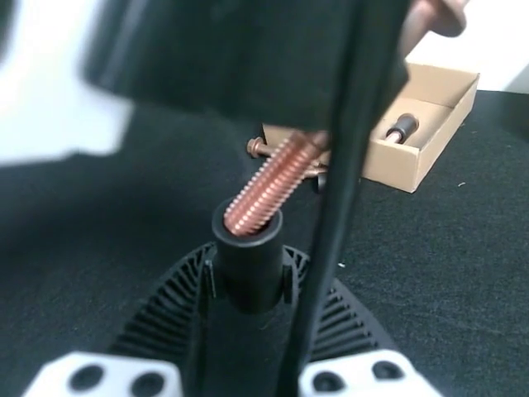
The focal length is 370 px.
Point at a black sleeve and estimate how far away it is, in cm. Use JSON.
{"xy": [246, 277], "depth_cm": 10.5}
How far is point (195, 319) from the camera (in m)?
0.093
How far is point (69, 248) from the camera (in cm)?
29.4
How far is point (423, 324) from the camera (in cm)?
23.1
